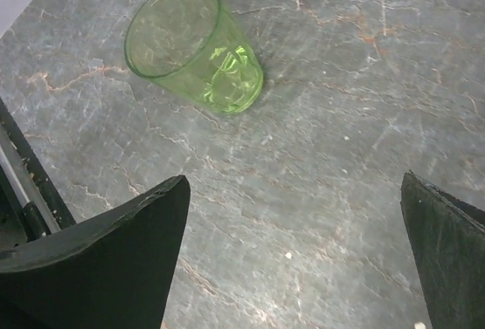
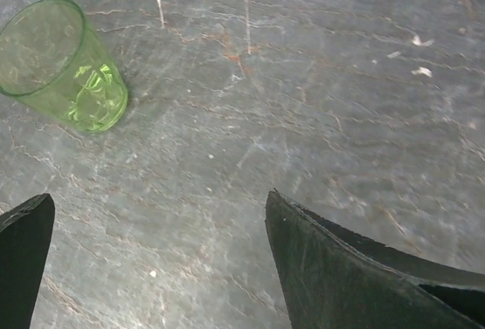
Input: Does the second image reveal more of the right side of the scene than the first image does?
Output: yes
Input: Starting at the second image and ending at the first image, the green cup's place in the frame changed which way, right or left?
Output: right
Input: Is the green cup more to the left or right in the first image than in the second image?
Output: right
